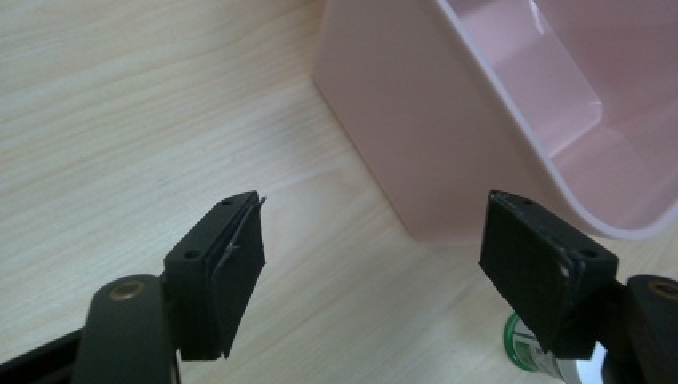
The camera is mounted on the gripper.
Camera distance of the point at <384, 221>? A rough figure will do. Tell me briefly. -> Close to 22 cm.
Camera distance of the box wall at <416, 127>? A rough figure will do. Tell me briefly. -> Close to 15 cm.
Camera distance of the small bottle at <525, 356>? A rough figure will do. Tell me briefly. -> Close to 21 cm.
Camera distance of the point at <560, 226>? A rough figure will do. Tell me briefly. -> Close to 8 cm.
